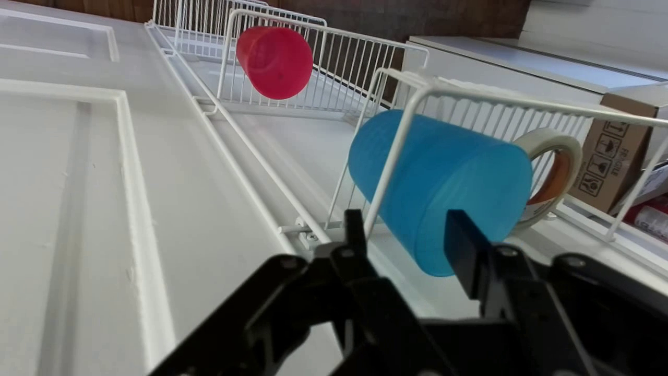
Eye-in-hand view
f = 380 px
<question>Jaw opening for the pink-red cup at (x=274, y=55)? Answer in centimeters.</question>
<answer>8.1 cm.</answer>
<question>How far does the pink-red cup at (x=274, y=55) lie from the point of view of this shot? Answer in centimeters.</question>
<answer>42.5 cm.</answer>
